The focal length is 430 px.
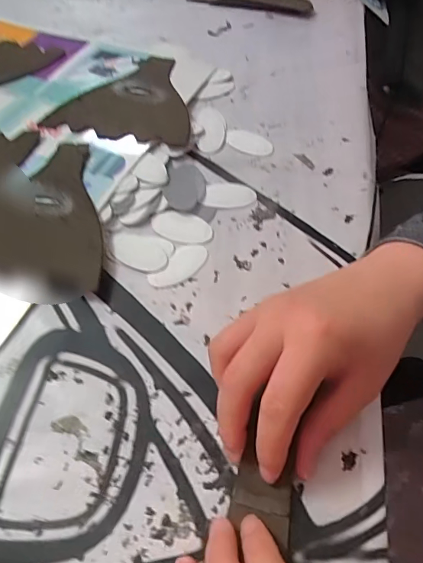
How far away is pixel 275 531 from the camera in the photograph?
0.222m

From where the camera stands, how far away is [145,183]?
35.8 cm

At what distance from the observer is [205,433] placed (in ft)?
0.823

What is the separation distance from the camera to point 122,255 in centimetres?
32.6

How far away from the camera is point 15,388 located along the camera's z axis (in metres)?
0.271

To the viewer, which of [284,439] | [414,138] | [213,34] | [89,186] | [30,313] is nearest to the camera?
[284,439]

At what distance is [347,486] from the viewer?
0.233m

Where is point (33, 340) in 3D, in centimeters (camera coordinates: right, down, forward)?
(-12.0, 4.0, 29.0)

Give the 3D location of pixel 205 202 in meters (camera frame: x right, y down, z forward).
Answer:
(-0.005, -0.065, 0.354)

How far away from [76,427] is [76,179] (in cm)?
20.5

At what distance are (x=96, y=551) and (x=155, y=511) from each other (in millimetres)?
34

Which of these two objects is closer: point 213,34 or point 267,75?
point 267,75

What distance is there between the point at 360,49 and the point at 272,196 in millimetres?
254

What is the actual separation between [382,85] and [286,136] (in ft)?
1.798

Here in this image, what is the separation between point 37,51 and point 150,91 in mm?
171

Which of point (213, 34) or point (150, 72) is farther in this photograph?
point (213, 34)

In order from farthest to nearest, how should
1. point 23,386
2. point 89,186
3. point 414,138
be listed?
1. point 414,138
2. point 89,186
3. point 23,386

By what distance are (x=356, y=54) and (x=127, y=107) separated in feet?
0.876

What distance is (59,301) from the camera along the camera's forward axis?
30.7 centimetres

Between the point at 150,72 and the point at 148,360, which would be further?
the point at 150,72

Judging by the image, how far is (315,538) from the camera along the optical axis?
0.220 meters

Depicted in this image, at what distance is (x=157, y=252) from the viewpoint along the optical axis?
0.326 m

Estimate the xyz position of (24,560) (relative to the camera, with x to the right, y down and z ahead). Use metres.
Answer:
(-0.094, 0.141, 0.217)
